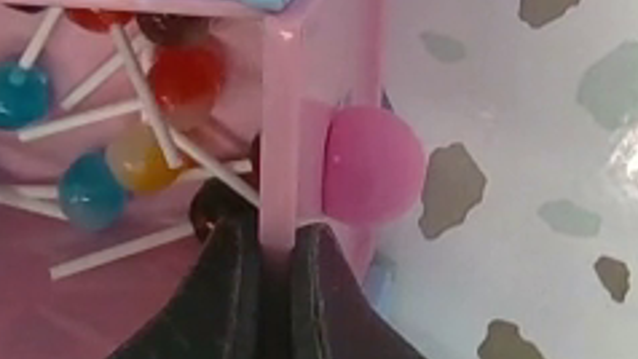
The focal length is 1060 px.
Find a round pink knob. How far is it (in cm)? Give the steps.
Pixel: (368, 159)
Endpoints: (373, 108), (373, 226)
Apparent size = 226 - 108 = 118 px
True size ~ 1.8 cm
Distance = focal length * true size / apparent size = 1060 * 1.8 / 118 = 16.2 cm
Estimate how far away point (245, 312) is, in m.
0.108
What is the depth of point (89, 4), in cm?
12.8
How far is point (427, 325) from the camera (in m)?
0.218
